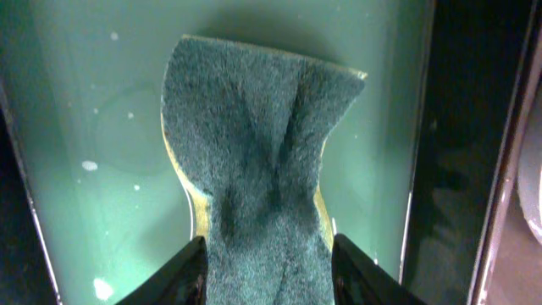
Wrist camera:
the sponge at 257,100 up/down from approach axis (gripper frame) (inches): 1.8 up
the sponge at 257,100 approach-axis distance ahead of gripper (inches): 0.9
